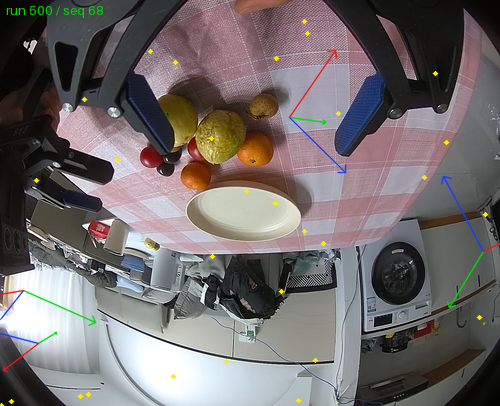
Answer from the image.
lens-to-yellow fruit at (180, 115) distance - 140 millimetres
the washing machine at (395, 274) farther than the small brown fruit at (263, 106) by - 1080 millimetres
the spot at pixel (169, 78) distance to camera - 137 millimetres
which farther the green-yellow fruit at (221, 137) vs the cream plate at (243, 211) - The cream plate
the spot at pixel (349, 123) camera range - 86 millimetres
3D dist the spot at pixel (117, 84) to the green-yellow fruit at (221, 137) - 111 millimetres
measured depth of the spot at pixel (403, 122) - 154 millimetres
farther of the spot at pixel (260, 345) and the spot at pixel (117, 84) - The spot at pixel (260, 345)
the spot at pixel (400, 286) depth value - 1101 millimetres
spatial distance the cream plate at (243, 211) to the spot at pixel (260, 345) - 1792 millimetres
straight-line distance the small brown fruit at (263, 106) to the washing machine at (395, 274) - 1701 millimetres
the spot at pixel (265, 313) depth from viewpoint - 1165 millimetres
